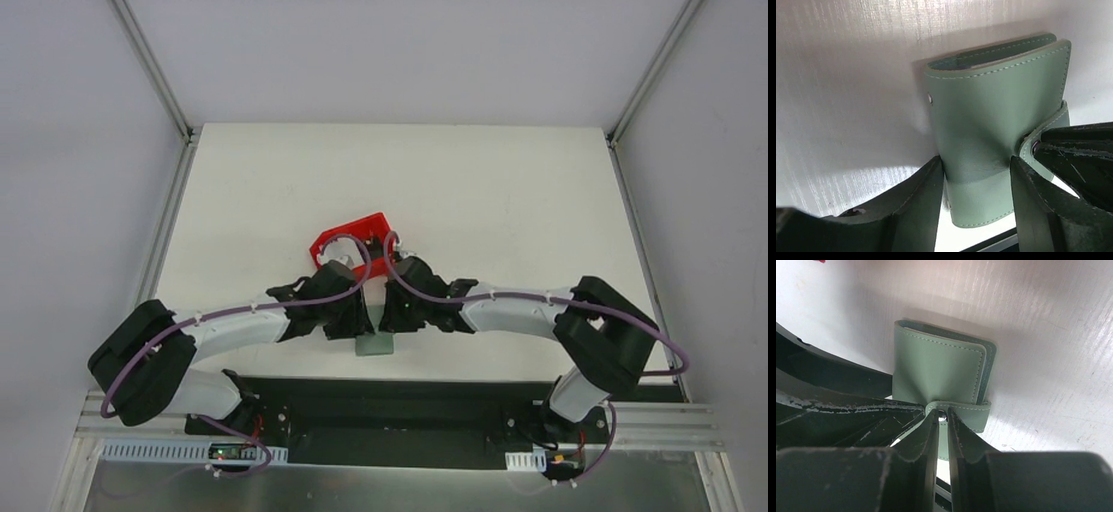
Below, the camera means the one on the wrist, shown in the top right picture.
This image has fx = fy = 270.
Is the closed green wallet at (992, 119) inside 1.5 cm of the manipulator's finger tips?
No.
